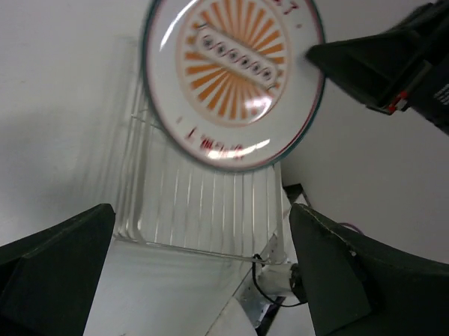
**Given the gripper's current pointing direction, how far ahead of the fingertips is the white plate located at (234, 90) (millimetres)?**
The white plate located at (234, 90) is 138 millimetres ahead.

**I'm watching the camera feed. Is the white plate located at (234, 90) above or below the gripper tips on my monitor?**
The white plate located at (234, 90) appears above the gripper tips in the 2D image.

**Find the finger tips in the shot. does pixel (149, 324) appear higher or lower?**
In the shot, pixel (149, 324) appears lower than the finger tips.

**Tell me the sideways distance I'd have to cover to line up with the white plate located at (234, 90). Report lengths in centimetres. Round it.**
Should be 3 centimetres to the right.

